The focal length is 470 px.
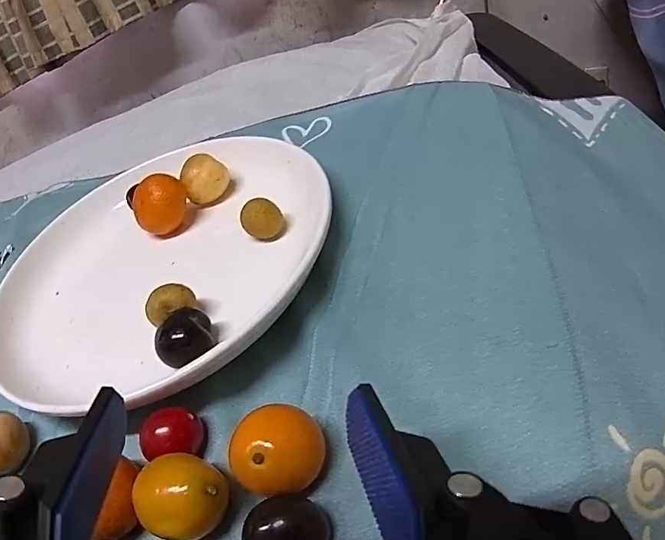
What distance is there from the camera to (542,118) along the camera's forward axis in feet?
1.000

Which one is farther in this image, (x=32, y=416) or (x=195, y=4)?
(x=195, y=4)

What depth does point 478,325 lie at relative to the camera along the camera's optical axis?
193 mm

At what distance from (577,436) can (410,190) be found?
0.173 metres

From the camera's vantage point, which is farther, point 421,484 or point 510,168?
point 510,168

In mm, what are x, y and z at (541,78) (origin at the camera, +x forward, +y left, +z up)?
(372, -198, 170)

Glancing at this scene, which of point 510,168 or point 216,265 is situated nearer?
point 510,168

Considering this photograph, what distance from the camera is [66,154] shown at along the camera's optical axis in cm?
57.5

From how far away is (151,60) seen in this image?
0.981m

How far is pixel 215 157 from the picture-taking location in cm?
36.3

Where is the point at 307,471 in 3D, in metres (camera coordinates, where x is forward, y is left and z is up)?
(0.161, 0.007, -0.074)

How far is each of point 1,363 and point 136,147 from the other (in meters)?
0.339

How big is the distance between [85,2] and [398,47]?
0.680 m

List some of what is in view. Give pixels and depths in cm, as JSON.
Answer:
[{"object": "pale yellow fruit", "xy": [205, 179], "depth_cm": 33.2}, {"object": "smaller orange fruit", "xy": [278, 450], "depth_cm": 15.9}, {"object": "yellow-orange fruit", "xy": [179, 496], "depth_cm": 15.4}, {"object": "red cherry tomato", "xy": [171, 435], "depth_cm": 18.6}]

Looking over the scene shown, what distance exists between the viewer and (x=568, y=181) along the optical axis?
0.247 meters

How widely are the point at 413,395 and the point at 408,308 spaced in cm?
4.5

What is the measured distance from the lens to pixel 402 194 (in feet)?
0.902

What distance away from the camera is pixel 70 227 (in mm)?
351
